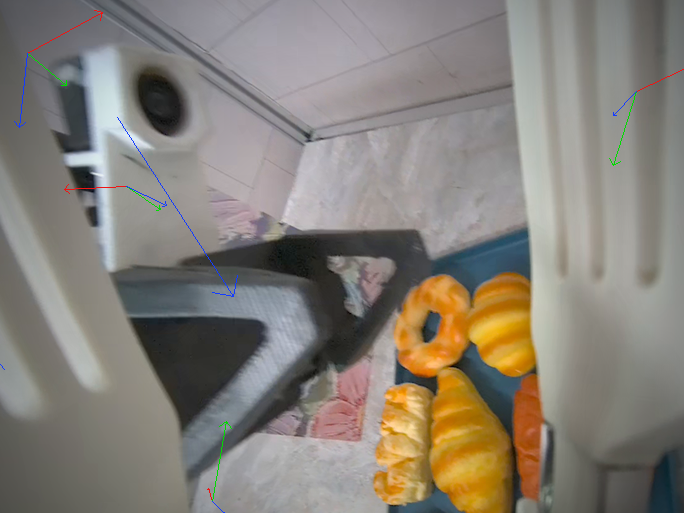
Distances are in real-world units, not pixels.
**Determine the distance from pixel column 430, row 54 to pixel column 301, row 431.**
444 mm

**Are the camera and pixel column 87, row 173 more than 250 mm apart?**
Nope

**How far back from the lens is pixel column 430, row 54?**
541 mm

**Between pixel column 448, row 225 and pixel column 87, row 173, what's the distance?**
382 mm

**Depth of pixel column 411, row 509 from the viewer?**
397 mm

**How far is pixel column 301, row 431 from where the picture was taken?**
449 mm

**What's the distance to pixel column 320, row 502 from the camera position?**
511 mm

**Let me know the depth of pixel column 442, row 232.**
502 mm

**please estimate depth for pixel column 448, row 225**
499 mm

